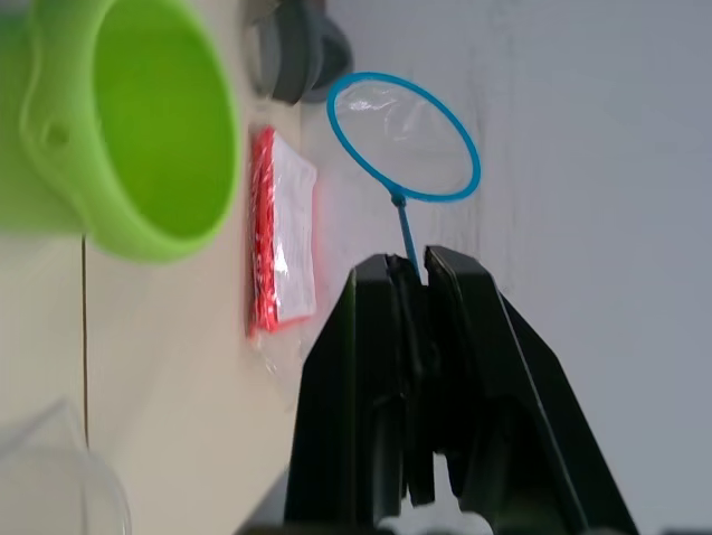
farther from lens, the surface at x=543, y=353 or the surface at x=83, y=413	surface at x=83, y=413
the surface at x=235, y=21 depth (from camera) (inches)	17.9
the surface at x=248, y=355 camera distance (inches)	18.8
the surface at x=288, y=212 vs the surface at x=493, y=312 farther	surface at x=288, y=212
